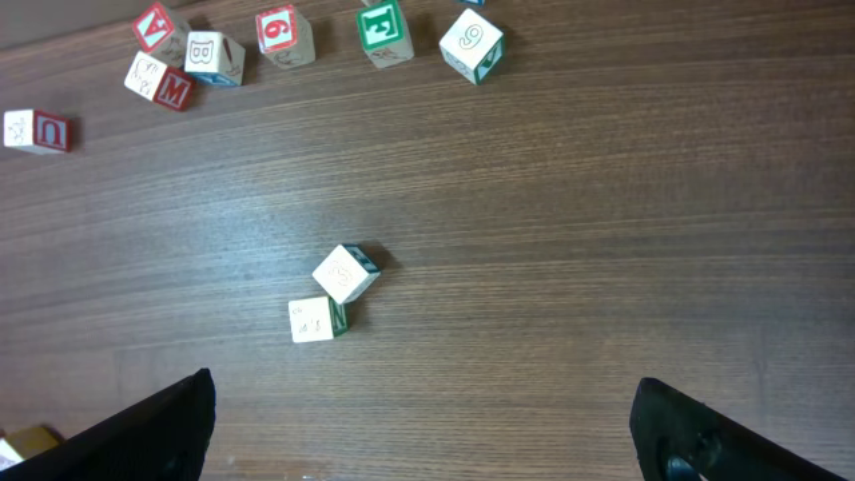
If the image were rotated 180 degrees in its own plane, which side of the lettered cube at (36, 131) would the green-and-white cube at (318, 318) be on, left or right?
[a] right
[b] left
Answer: b
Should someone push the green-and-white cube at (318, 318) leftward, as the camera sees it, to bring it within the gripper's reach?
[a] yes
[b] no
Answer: b
